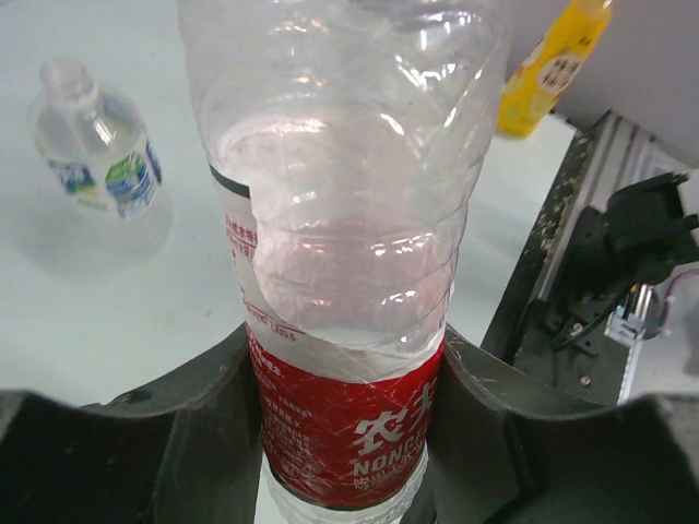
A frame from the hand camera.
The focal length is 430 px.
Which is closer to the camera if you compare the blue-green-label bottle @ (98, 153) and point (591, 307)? It looks like the blue-green-label bottle @ (98, 153) is nearer.
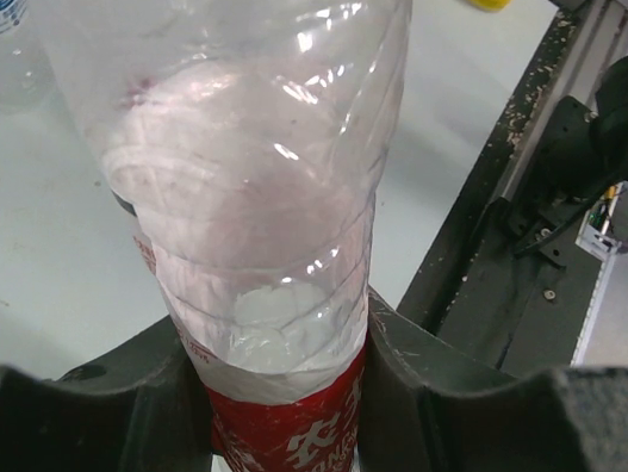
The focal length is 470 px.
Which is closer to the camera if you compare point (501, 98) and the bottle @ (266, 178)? It looks like the bottle @ (266, 178) is nearer.
